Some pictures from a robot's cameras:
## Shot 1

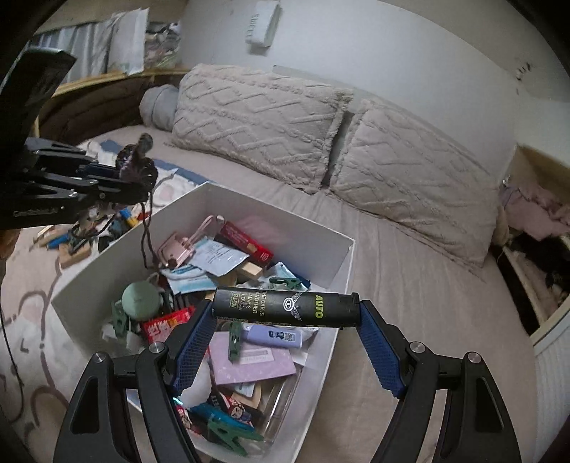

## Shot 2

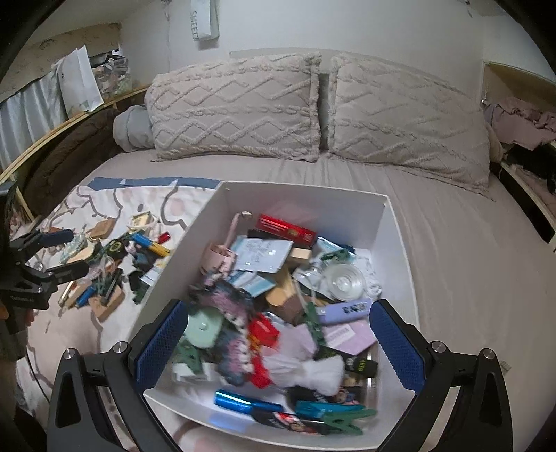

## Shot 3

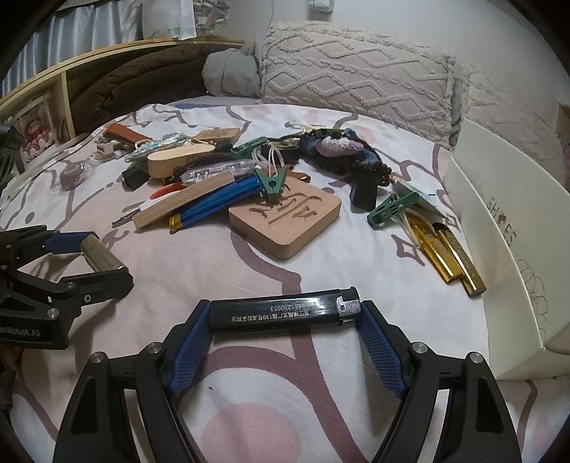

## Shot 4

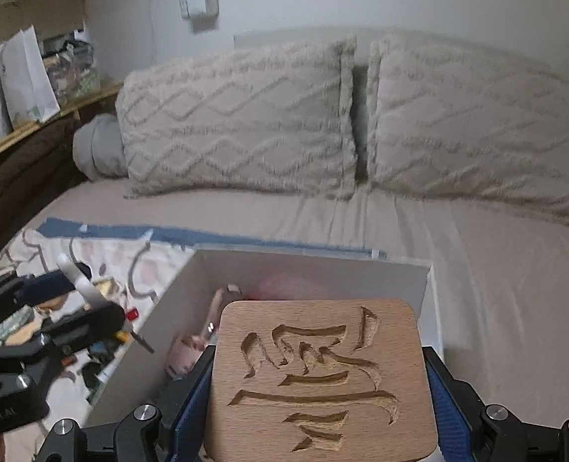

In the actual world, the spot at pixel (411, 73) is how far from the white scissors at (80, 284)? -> That's roughly 67.6 cm.
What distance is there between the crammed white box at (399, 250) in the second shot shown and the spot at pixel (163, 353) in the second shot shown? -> Looks like 24.1 cm.
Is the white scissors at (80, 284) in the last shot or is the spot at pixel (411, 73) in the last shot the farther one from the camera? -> The spot at pixel (411, 73) in the last shot is deeper.
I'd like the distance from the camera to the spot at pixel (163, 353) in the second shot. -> Close to 7.3 cm.
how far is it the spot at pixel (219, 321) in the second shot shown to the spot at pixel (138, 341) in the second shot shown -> About 15.0 cm, straight-line.
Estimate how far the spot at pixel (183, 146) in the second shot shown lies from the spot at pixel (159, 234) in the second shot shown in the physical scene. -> 45.4 cm
